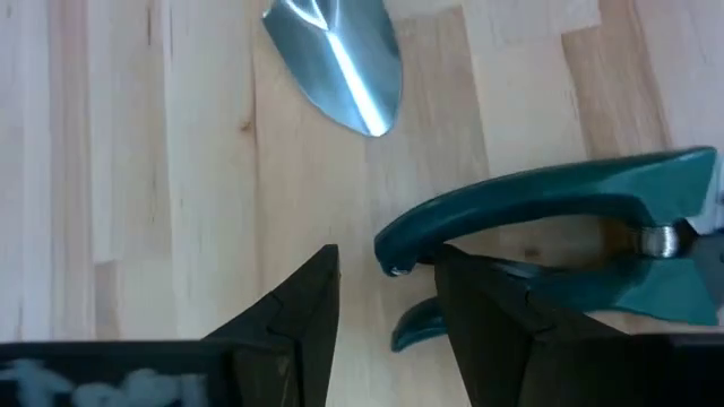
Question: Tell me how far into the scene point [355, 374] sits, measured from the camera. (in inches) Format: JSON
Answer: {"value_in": 5.7}

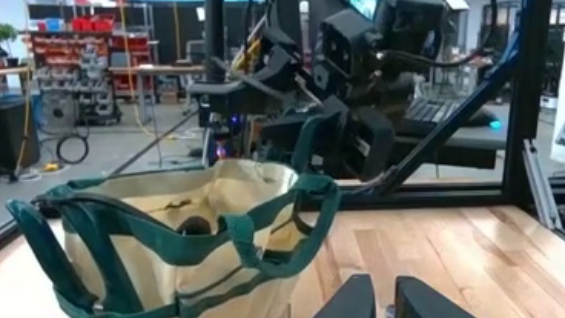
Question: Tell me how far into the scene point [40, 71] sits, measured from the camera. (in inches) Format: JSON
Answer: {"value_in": 160.8}

